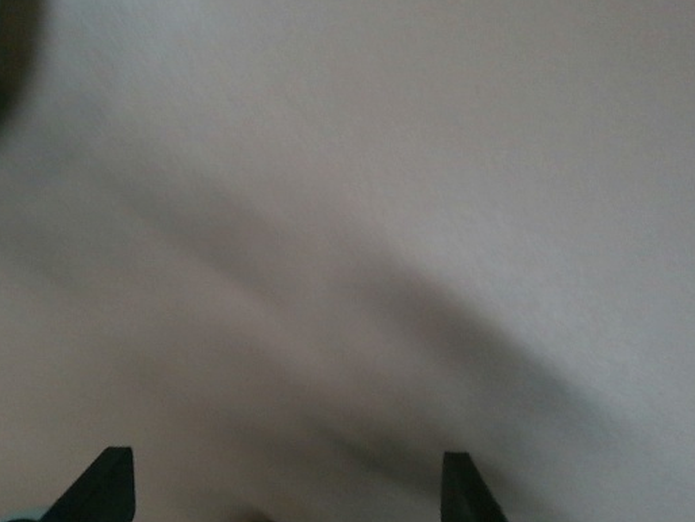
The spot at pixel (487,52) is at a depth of 26 centimeters.
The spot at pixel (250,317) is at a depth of 27 centimeters.
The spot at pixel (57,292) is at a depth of 26 centimeters.
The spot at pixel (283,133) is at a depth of 26 centimeters.
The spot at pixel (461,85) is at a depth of 26 centimeters.
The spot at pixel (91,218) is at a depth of 26 centimeters.
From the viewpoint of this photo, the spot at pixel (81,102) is 25 centimeters away.
